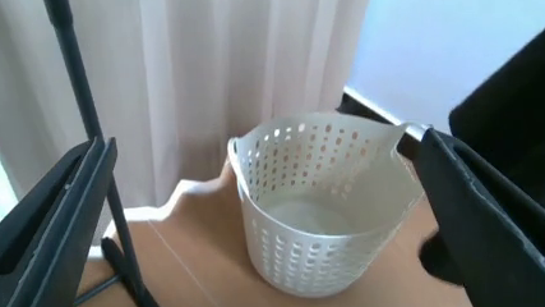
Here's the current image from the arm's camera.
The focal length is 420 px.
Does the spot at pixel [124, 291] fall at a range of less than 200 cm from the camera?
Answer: yes
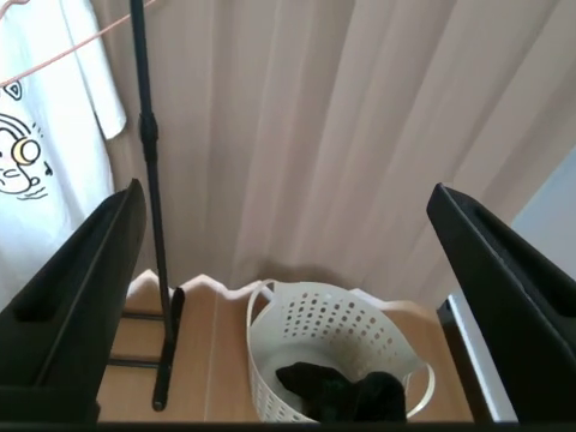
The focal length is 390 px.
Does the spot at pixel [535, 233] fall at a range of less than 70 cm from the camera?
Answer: no
